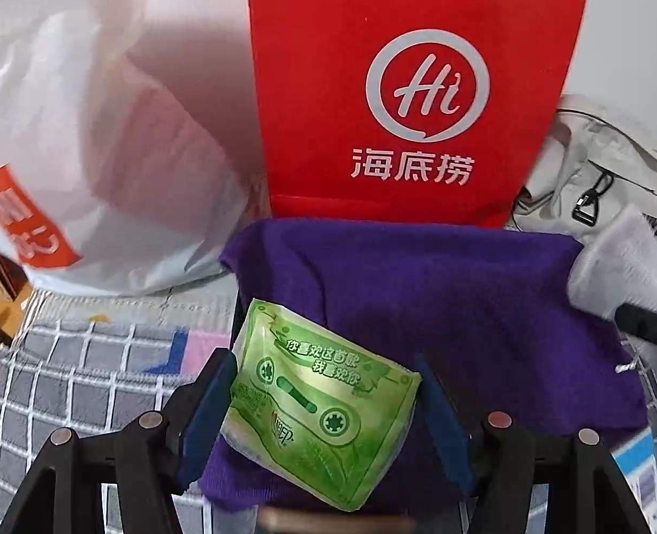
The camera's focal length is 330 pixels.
Query: quick check: the purple cloth seen at [437, 295] or the white plastic bag seen at [62, 112] closer to cam? Reply in plain English.
Result: That's the white plastic bag.
Query: The green tissue pack seen at [319, 407] is how far from the camera, in inches? Reply in plain English.
Result: It's roughly 4.1 in from the lens.
Query: Quick one: depth of the spot at pixel [105, 136], in inches? Reply in plain English.
Result: The spot at pixel [105, 136] sits about 5.2 in away.
